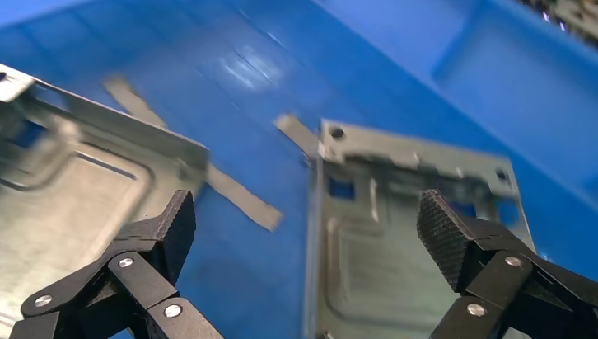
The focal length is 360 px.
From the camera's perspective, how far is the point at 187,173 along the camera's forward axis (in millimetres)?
237

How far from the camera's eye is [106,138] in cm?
23.5

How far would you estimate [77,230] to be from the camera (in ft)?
0.656

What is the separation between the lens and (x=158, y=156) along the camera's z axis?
23.8 centimetres
